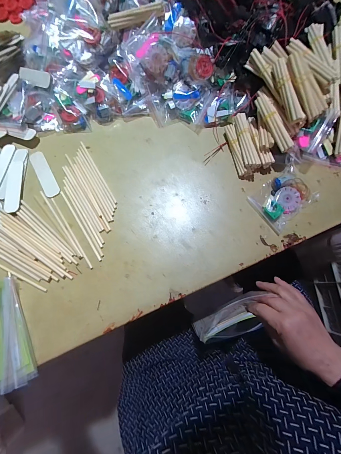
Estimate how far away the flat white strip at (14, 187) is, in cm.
41.1
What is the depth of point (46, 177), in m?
0.422
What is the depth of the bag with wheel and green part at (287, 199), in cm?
38.7
